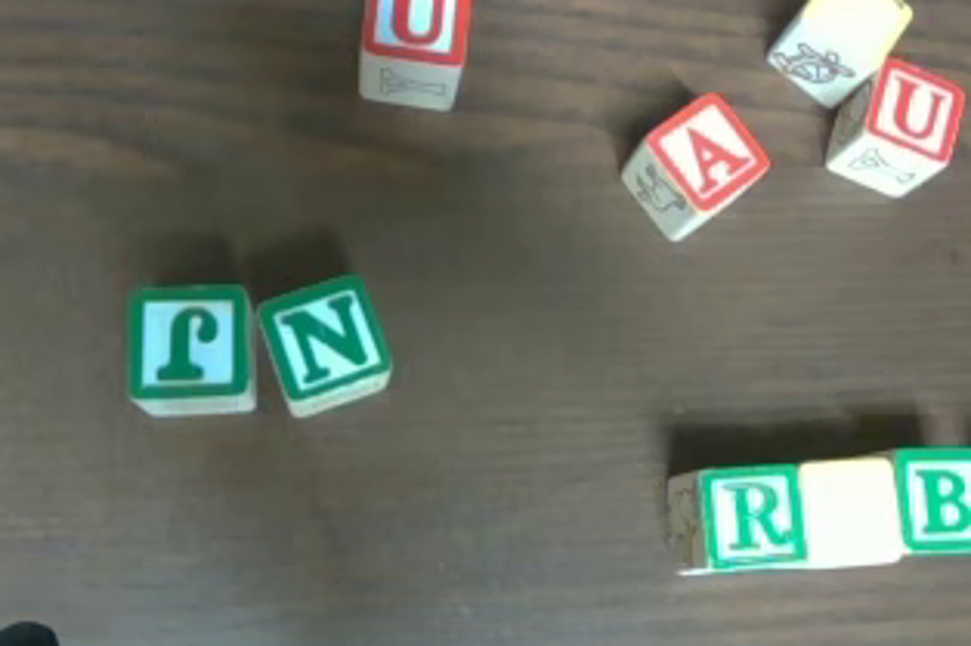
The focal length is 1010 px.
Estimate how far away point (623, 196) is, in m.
0.328
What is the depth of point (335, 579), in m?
0.285
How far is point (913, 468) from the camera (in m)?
0.295
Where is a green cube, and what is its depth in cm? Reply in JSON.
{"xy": [190, 360], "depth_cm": 26.0}
